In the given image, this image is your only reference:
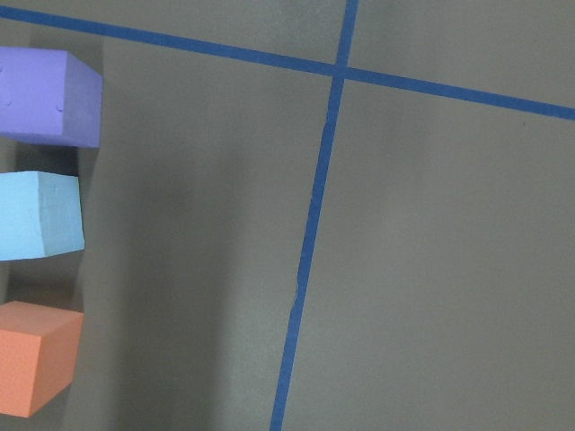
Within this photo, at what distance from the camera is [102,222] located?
351 millimetres

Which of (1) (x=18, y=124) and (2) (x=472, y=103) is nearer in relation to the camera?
(1) (x=18, y=124)

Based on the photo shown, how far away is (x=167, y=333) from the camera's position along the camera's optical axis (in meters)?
0.354

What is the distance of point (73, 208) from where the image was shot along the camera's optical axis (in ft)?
1.101

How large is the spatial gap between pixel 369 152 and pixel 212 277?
172 millimetres

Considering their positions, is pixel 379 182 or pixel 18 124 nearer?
pixel 18 124

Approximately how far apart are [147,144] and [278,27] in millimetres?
148

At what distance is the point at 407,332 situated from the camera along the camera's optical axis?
1.177 feet

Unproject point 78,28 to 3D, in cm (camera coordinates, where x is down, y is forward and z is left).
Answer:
(-15.6, 34.7, 17.5)

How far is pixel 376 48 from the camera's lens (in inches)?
13.88

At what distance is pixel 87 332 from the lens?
0.353m

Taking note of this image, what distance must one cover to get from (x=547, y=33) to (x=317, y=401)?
375mm

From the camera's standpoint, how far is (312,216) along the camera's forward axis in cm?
35.5

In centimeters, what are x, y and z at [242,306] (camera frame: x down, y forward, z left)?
(7.9, 35.5, 3.9)

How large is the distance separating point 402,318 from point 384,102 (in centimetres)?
18.6

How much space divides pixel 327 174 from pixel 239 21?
0.149 m

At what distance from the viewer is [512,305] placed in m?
0.360

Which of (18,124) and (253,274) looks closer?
(18,124)

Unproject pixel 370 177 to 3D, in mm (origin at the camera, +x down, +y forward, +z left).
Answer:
(-31, 355, -71)

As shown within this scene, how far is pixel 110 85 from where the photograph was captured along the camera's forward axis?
1.143ft

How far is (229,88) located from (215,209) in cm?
10.3
